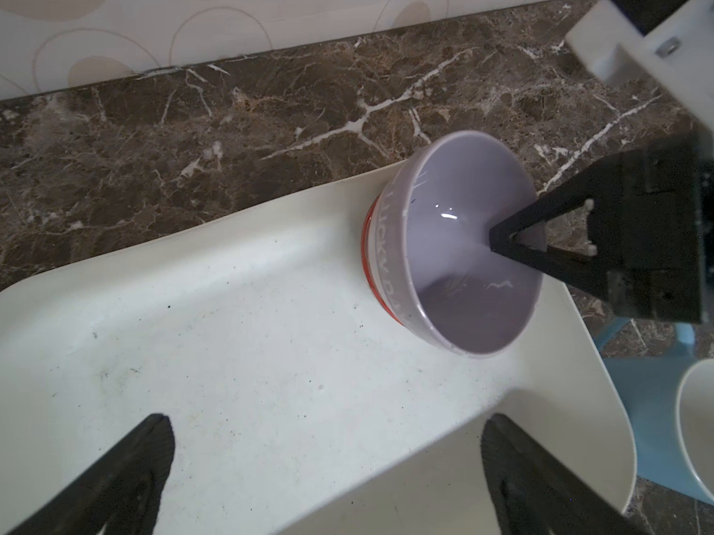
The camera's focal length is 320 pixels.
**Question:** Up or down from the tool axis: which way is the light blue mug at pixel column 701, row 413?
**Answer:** down

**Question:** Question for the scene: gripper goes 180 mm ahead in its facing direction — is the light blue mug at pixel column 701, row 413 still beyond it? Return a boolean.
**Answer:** false

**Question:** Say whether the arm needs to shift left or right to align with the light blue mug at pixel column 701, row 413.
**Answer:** right

